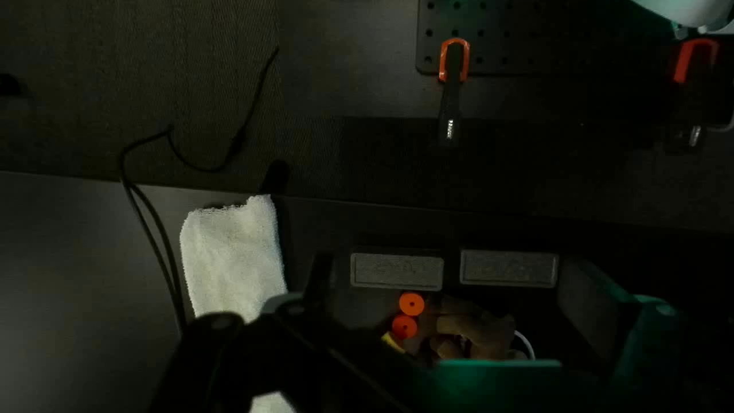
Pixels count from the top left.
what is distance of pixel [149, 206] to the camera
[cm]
60.5cm
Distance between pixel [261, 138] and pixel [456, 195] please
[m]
0.620m
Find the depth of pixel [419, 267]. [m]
0.549m
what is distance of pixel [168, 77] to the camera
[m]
1.216m
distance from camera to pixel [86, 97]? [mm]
1264mm
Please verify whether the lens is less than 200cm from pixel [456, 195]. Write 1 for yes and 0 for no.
1
